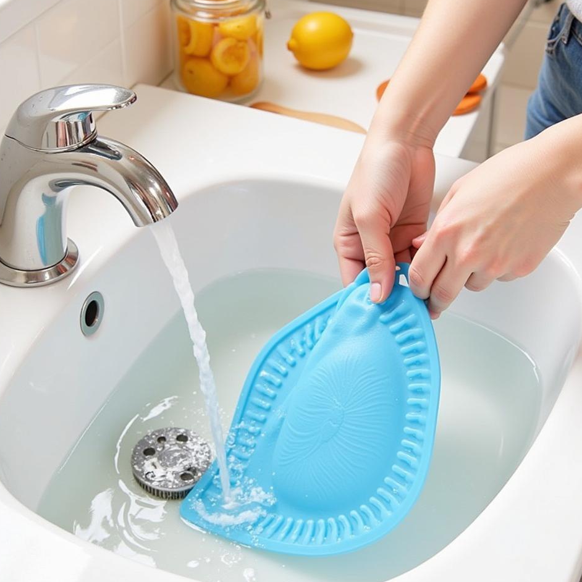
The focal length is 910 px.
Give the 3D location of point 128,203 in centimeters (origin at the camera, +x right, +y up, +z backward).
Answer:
(-12, 7, -68)

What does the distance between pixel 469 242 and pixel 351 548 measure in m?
0.25

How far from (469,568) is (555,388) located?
0.26 metres

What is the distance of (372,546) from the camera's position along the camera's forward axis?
733 millimetres

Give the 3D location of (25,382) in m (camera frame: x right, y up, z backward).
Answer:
(-0.21, -0.07, -0.71)

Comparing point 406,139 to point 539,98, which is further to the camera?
point 539,98

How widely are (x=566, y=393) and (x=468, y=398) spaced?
197 millimetres

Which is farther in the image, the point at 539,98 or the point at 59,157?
the point at 539,98

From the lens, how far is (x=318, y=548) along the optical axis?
0.70 meters

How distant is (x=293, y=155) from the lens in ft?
3.10

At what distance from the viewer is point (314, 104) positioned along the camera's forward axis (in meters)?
1.10

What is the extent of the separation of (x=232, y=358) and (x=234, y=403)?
6 centimetres

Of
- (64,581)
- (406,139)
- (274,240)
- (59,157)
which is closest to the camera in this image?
(64,581)

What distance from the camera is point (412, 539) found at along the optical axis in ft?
2.43

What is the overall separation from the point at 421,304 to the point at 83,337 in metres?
0.29

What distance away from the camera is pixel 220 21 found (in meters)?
1.03

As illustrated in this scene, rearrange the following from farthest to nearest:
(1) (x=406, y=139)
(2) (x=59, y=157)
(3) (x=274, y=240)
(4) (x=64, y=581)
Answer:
1. (3) (x=274, y=240)
2. (1) (x=406, y=139)
3. (2) (x=59, y=157)
4. (4) (x=64, y=581)

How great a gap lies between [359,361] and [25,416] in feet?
0.87

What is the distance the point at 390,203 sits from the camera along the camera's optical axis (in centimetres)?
77

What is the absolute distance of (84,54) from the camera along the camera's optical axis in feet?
3.06

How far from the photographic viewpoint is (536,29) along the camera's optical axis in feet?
6.22

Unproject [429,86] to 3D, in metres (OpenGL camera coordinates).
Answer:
(0.12, 0.18, -0.81)
